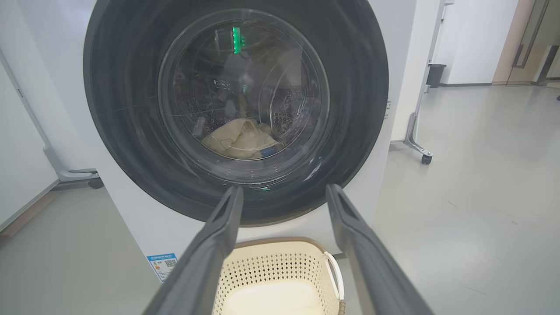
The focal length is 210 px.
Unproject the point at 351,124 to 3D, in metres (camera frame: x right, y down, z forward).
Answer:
(0.135, -0.083, 0.406)

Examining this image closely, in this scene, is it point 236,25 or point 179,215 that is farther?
point 179,215

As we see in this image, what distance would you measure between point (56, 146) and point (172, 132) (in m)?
0.920

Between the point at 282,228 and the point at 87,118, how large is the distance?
18.41 inches

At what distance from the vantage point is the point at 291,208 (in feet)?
1.516

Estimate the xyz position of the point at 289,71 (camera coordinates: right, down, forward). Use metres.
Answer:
(0.017, -0.189, 0.418)

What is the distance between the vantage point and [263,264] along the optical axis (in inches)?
21.93

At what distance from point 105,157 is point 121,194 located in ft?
0.295

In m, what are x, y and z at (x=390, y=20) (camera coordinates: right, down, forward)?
(0.179, -0.243, 0.341)

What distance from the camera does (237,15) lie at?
1.116ft

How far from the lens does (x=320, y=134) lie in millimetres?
445

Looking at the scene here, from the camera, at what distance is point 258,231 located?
53.7cm

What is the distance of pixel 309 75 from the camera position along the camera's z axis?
0.409m

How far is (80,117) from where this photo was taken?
14.28 inches

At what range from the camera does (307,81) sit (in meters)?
0.418

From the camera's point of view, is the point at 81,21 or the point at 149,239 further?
the point at 149,239

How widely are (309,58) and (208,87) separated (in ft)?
0.667

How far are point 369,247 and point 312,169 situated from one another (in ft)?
1.251

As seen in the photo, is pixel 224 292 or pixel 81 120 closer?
pixel 81 120

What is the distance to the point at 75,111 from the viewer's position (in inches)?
13.99

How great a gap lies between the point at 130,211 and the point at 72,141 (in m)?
0.732
